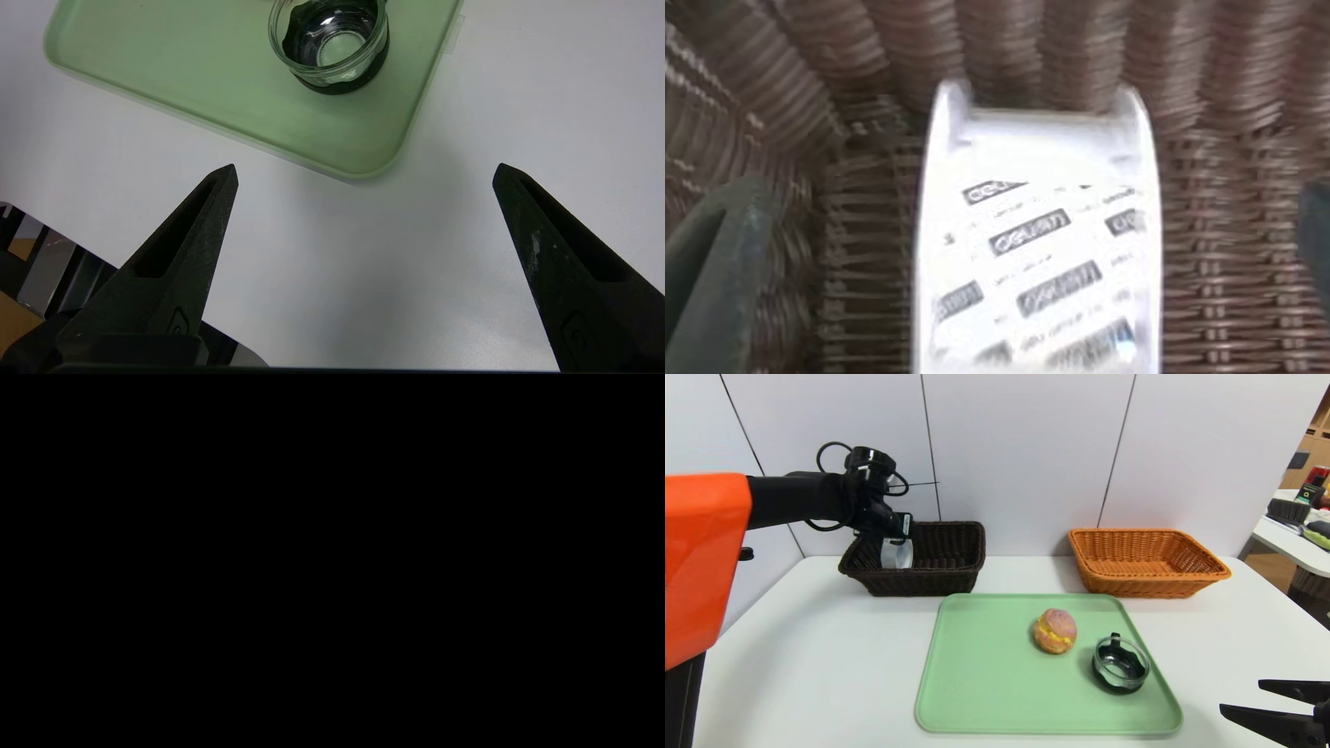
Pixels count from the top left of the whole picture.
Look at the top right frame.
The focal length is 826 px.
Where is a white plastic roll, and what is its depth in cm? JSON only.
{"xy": [1035, 368], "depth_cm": 12.7}
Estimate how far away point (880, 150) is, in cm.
24.4
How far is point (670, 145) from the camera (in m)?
0.185
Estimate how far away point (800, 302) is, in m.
0.232
